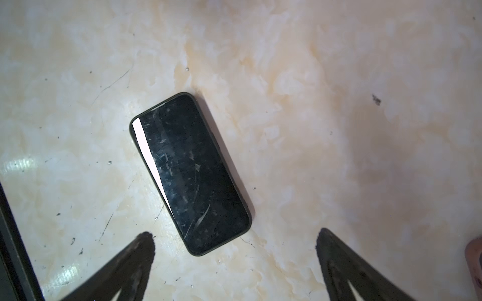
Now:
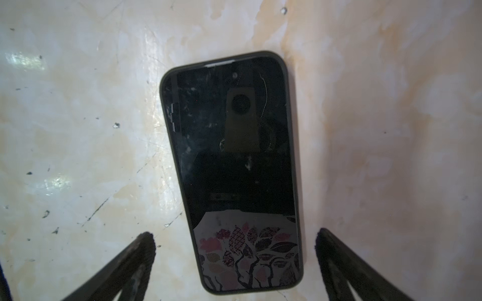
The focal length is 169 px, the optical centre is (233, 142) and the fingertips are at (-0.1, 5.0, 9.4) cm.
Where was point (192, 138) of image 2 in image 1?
[154, 152]
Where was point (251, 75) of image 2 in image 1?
[176, 107]
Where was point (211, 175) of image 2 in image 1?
[172, 171]
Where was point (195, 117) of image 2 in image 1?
[153, 139]
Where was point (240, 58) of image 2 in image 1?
[168, 100]
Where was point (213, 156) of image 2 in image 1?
[169, 158]
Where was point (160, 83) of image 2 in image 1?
[128, 127]
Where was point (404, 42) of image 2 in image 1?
[255, 63]
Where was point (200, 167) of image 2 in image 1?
[164, 168]
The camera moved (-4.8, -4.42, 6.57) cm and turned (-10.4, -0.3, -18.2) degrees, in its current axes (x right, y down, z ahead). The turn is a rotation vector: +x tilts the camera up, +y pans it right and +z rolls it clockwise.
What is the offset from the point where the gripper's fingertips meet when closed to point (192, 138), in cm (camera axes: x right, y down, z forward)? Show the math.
Match in image 1: (154, 152)
Lens distortion: small
With the camera's turn undone = (154, 152) rotated by (10.4, 0.3, 18.2) degrees = (159, 96)
Parallax in y = 96 - 138 = -42 px
Pixels from centre = 96 - 142 = -46 px
Depth = (focal length * move down - pixels from centre * move ahead) / parallax = (169 * (-4.42) - (-46) * 6.57) / (-42) = (-746.98 - (-302.22)) / (-42) = -444.76 / (-42) = 10.6 cm
Right of the camera = (x - centre x) * depth / focal length = (192 - 233) * 10.6 / 169 = -2.6 cm
Down from the camera = (y - centre y) * depth / focal length = (138 - 142) * 10.6 / 169 = -0.3 cm
From the fingertips = (right, down, depth) - fingertips = (-2.6, -0.3, 10.6) - (-0.1, 5.0, 9.4) = (-2.5, -5.3, 1.2) cm
If I closed now, would that point be between the fingertips? no
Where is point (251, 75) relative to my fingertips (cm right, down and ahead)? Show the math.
Match in image 1: (176, 107)
Lens distortion: small
With the camera's turn undone = (176, 107) rotated by (10.4, 0.3, 18.2) degrees = (193, 57)
Parallax in x = 193 - 251 = -58 px
Pixels from centre = 193 - 233 = -40 px
Depth = (focal length * move right - pixels from centre * move ahead) / parallax = (169 * (-4.8) - (-40) * 6.57) / (-58) = (-811.2 - (-262.8)) / (-58) = -548.4 / (-58) = 9.5 cm
Right of the camera ≈ 1.0 cm
Down from the camera ≈ -3.5 cm
From the fingertips = (right, down, depth) - fingertips = (1.0, -3.5, 9.5) - (-0.1, 5.0, 9.4) = (1.1, -8.5, 0.1) cm
If I closed now, would that point be between the fingertips? no
